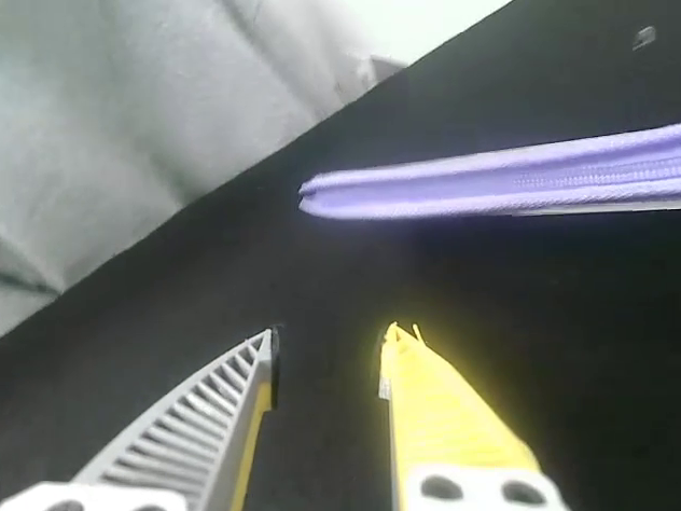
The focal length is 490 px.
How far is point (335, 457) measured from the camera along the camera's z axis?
0.245 m

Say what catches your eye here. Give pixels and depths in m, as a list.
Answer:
- grey backdrop (125, 106): 0.452 m

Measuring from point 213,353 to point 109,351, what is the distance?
0.108 m

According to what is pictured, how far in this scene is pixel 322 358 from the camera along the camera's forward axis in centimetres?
28.5

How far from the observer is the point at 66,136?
432mm

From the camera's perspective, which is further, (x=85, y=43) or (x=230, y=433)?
(x=85, y=43)

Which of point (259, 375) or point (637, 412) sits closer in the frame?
point (259, 375)

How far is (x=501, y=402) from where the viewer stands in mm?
231

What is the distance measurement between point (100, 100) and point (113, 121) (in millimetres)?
21

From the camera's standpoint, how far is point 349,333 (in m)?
0.285

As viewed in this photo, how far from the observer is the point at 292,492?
0.790 ft

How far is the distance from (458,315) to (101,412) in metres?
0.240

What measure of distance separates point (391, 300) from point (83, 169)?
1.092ft

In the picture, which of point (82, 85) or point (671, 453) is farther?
point (82, 85)

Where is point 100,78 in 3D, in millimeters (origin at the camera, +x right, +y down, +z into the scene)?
(-213, -157, 430)

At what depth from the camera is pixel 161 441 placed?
0.273 feet

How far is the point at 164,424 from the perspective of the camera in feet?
0.287

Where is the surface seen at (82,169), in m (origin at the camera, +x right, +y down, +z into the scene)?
(-0.240, -0.080, 0.450)
